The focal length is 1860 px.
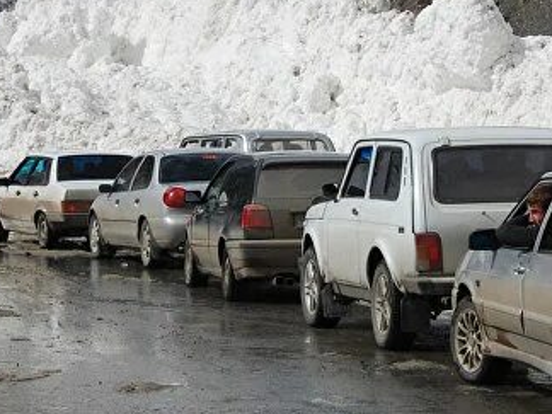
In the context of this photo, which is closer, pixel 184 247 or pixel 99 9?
pixel 184 247

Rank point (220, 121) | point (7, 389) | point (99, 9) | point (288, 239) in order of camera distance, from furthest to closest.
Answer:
point (99, 9) → point (220, 121) → point (288, 239) → point (7, 389)

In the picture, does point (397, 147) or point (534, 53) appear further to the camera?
point (534, 53)

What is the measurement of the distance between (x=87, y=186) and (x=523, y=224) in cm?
1824

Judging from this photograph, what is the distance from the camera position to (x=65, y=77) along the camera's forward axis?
4635 centimetres

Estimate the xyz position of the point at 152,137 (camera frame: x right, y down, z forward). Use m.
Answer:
(-2.76, -1.56, 41.59)

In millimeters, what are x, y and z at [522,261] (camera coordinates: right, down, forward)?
(1538, 339, 11692)

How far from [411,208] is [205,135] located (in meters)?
16.6

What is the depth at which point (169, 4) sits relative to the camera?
57.8 m

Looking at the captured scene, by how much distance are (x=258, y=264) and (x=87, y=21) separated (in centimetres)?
4261

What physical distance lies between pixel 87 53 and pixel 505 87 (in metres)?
30.3

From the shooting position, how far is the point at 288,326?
17156 millimetres

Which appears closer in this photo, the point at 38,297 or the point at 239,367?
the point at 239,367

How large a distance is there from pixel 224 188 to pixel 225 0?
33.7 m

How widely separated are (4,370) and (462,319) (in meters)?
3.46

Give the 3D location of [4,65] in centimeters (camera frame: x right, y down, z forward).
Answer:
(-703, -366, 4804)

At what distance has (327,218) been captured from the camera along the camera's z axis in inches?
641

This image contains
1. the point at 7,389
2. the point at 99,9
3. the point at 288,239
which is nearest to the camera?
the point at 7,389

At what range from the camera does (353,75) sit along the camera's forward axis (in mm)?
38264

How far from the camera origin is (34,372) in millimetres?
13776

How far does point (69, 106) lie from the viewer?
44.3 meters

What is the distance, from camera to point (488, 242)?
1188 cm

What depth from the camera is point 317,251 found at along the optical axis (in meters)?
16.6
